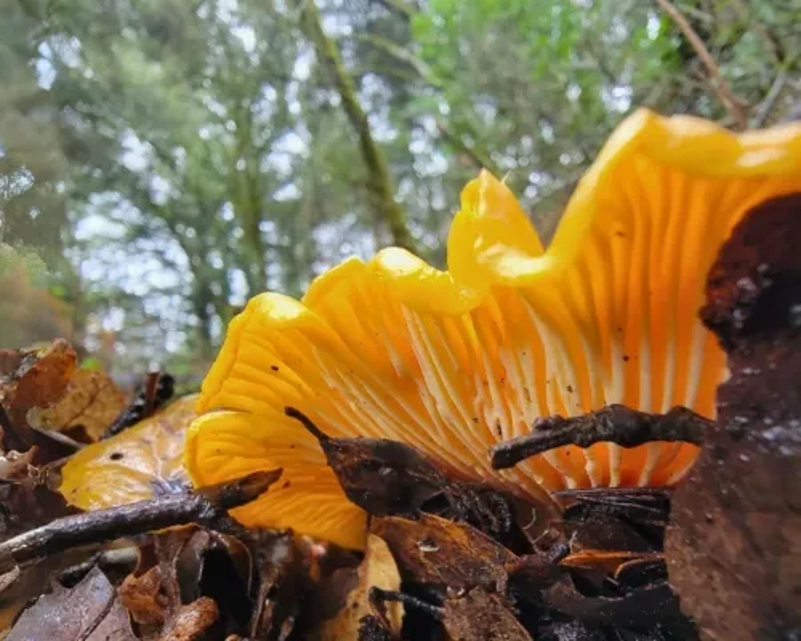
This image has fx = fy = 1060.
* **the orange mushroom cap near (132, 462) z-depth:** 19 centimeters
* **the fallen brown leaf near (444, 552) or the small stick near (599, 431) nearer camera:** The small stick
